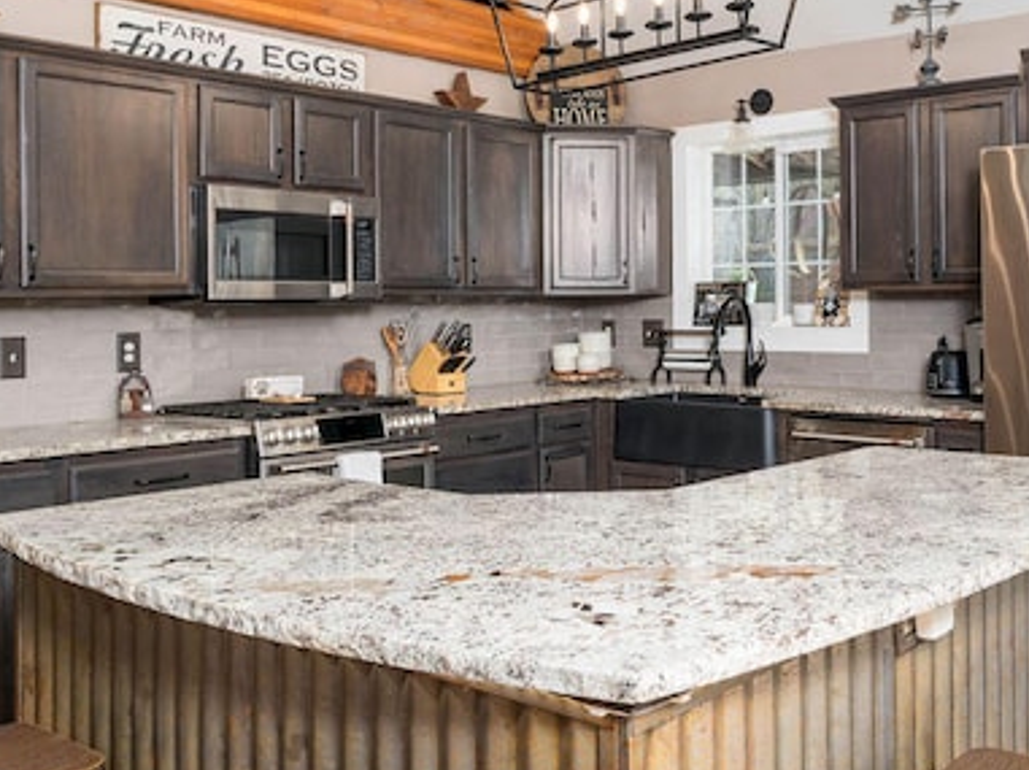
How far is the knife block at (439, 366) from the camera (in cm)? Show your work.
Opposite edges: (407, 370), (468, 370)
Real size ~ 26.2 cm
Size in the image = 468 - 407 = 61 px
Focal length ~ 1160 px
Distance from the camera = focal length * real size / size in the image = 1160 * 26.2 / 61 = 498.2 cm
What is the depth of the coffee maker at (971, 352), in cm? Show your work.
Opposite edges: (973, 316), (974, 399)
Real size ~ 34.0 cm
Size in the image = sqrt((974 - 973)**2 + (399 - 316)**2) = 83 px
Distance from the camera = focal length * real size / size in the image = 1160 * 34.0 / 83 = 475.2 cm
